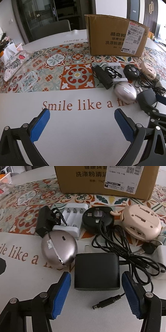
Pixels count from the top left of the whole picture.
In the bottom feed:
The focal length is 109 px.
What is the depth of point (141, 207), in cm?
16.6
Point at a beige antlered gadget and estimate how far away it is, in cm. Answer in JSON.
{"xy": [141, 221], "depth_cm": 14.9}
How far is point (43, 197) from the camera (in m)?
0.267
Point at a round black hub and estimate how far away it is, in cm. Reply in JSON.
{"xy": [98, 218], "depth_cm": 16.6}
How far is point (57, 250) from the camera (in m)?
0.134
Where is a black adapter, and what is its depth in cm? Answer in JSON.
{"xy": [97, 271], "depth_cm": 11.8}
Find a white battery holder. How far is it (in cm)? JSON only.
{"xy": [73, 219], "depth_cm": 19.4}
